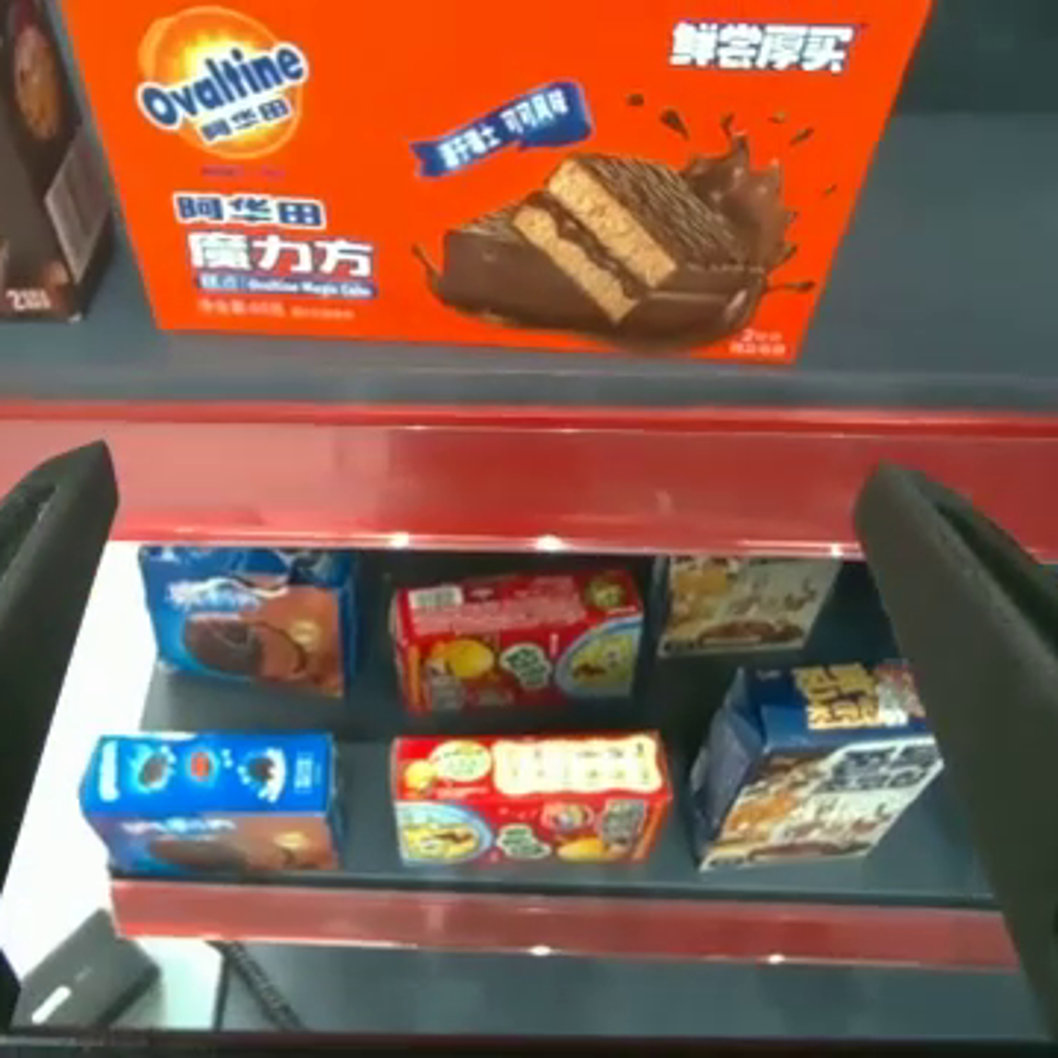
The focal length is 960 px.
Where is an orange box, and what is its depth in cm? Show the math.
Position in the image: (480, 177)
Opposite edges: (116, 182), (862, 182)
Size in pixels = 862 − 116 = 746 px
True size ≈ 15.7 cm
Depth = focal length × true size / size in pixels = 960 × 15.7 / 746 = 20.2 cm
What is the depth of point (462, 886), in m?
0.516
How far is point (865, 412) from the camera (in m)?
0.224
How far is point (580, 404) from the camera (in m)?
0.226
